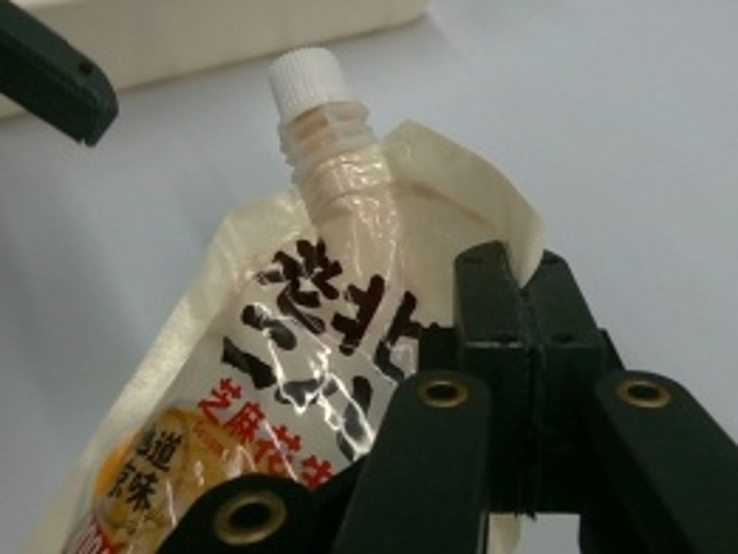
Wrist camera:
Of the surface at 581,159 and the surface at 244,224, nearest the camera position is the surface at 244,224.
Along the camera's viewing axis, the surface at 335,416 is 4 inches out.
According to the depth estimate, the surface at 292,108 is 5 inches from the camera.
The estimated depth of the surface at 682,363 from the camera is 8 inches.
